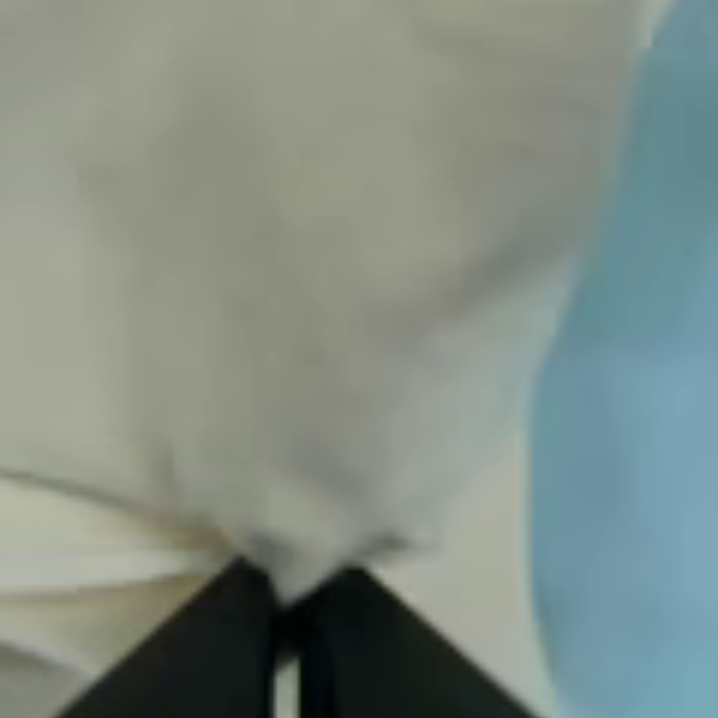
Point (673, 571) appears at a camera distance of 22.5 cm.
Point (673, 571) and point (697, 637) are 1.4 cm apart.
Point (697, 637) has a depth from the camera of 23.0 cm.
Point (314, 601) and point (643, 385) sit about 6.6 cm from each other.
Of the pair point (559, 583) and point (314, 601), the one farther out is point (559, 583).
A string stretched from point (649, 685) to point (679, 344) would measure 6.2 cm.
